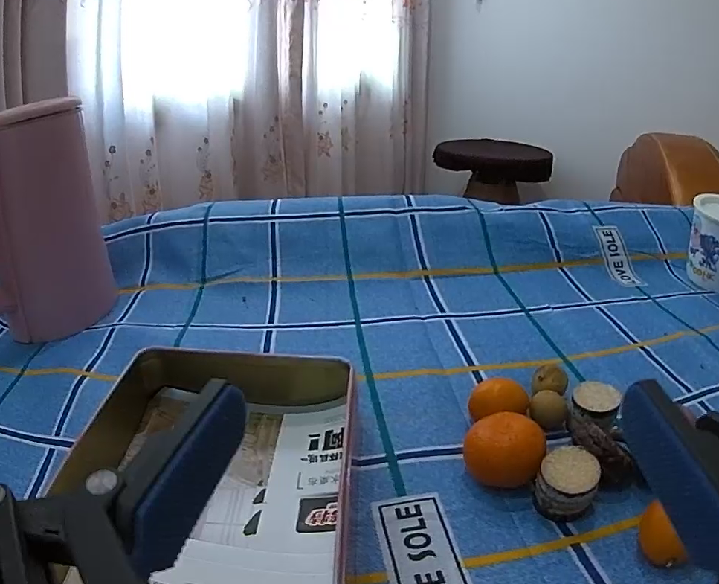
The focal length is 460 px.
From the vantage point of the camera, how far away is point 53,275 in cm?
35.5

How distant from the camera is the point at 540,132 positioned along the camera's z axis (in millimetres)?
2293

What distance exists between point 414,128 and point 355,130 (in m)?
0.45

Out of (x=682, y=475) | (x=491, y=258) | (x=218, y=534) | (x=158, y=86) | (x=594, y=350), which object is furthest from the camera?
(x=158, y=86)

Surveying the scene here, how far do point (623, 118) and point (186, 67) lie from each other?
2.17 metres

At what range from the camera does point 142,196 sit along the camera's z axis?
1094 mm

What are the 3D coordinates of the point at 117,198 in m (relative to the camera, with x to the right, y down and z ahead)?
(-0.608, -0.215, 0.999)

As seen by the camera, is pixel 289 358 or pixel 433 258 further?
pixel 433 258

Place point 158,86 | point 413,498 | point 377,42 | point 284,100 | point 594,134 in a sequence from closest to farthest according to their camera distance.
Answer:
point 413,498 < point 158,86 < point 284,100 < point 377,42 < point 594,134

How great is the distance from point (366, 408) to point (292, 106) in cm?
144.6

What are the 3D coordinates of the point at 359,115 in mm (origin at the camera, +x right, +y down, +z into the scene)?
(-17, -837, 2060)

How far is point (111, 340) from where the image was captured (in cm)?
36.8

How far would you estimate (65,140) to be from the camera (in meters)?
0.34

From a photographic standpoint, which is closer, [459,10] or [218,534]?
[218,534]

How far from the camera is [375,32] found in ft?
6.31

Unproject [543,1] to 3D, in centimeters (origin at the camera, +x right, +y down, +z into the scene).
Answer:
(96.3, -159.8, 197.7)

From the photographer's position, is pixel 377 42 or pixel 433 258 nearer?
pixel 433 258

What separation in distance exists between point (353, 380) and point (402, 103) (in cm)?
221.7

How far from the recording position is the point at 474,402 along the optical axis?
271mm

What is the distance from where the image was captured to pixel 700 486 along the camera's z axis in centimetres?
6.2

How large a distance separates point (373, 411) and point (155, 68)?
113.9 cm

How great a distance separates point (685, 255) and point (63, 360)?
694 mm

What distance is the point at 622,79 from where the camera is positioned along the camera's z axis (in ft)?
6.42
